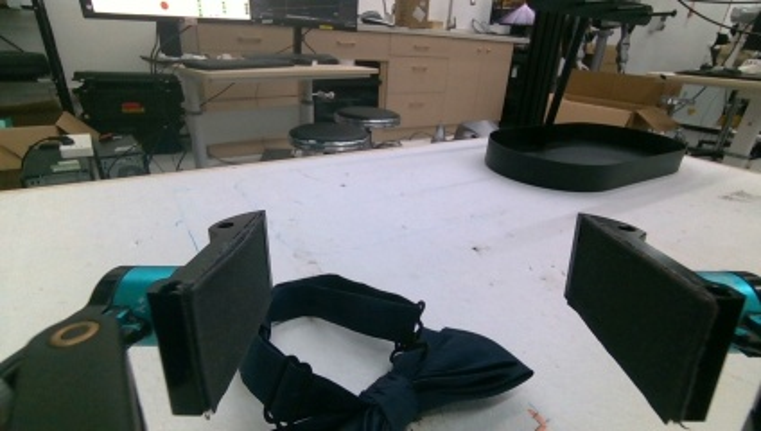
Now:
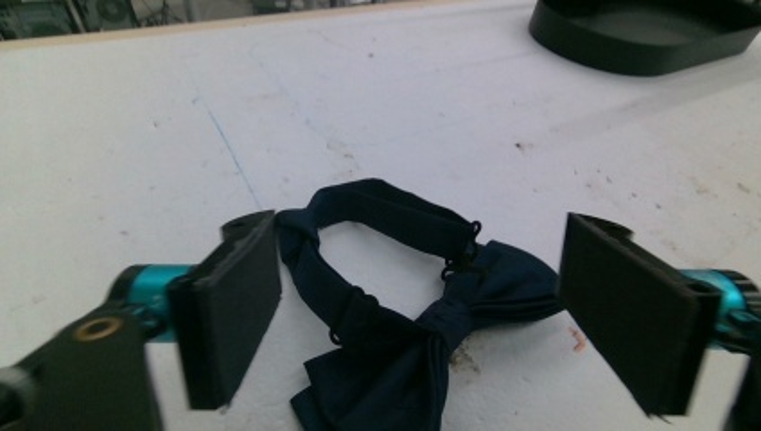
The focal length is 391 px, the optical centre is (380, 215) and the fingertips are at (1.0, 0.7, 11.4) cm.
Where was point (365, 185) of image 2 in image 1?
[320, 280]
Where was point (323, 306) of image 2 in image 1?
[262, 385]
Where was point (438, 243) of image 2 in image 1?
[387, 326]
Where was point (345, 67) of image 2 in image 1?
[319, 194]
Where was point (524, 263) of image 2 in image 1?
[475, 343]
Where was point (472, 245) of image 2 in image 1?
[419, 324]
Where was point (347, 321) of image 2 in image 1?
[280, 393]
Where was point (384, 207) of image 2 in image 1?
[336, 296]
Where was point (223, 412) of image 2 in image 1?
out of view
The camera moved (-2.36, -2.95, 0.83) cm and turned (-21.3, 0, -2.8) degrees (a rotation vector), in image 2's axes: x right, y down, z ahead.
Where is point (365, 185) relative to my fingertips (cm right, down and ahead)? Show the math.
In image 1: (320, 280)
Lens distortion: small
Without the rotation = (320, 280) rotated by (21.3, 0, 2.8) degrees = (320, 130)
Shift in y = 130 − 185 = -55 px
Pixels from centre = 130 − 215 = -85 px
Depth = (focal length × move down − pixels from centre × move ahead) ÷ shift = (391 × (-2.95) − (-85) × 0.83) ÷ (-55) = (-1153.45 − (-70.55)) ÷ (-55) = -1082.9 ÷ (-55) = 19.7 cm
Right of the camera = (x − centre x) × depth ÷ focal length = (365 − 380) × 19.7 ÷ 391 = -0.8 cm
Down from the camera = (y − centre y) × depth ÷ focal length = (185 − 215) × 19.7 ÷ 391 = -1.5 cm
Offset = (right, down, depth) − fingertips = (-0.8, -1.5, 19.7) − (1.0, 0.7, 11.4) = (-1.8, -2.2, 8.3) cm
If I closed now, would that point be between the fingertips? no
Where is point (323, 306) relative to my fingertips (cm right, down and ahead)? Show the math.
In image 1: (262, 385)
Lens distortion: small
Without the rotation = (262, 385) rotated by (21.3, 0, 2.8) degrees = (267, 225)
Shift in y = 225 − 306 = -81 px
Pixels from centre = 225 − 215 = 10 px
Depth = (focal length × move down − pixels from centre × move ahead) ÷ shift = (391 × (-2.95) − 10 × 0.83) ÷ (-81) = (-1153.45 − 8.3) ÷ (-81) = -1161.75 ÷ (-81) = 14.3 cm
Right of the camera = (x − centre x) × depth ÷ focal length = (323 − 380) × 14.3 ÷ 391 = -2.1 cm
Down from the camera = (y − centre y) × depth ÷ focal length = (306 − 215) × 14.3 ÷ 391 = 3.3 cm
Offset = (right, down, depth) − fingertips = (-2.1, 3.3, 14.3) − (1.0, 0.7, 11.4) = (-3.1, 2.6, 2.9) cm
If I closed now, would that point be between the fingertips? no
